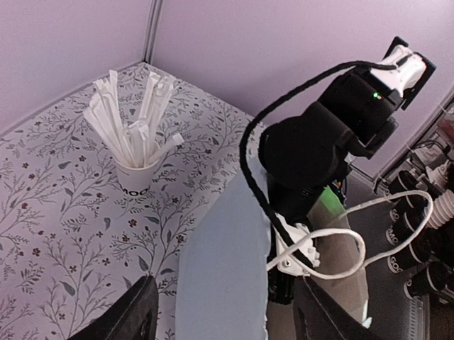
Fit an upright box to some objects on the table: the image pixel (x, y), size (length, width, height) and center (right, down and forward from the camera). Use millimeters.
- white paper cup: [133, 182]; [70, 20, 98]; [-173, 29, 430] mm

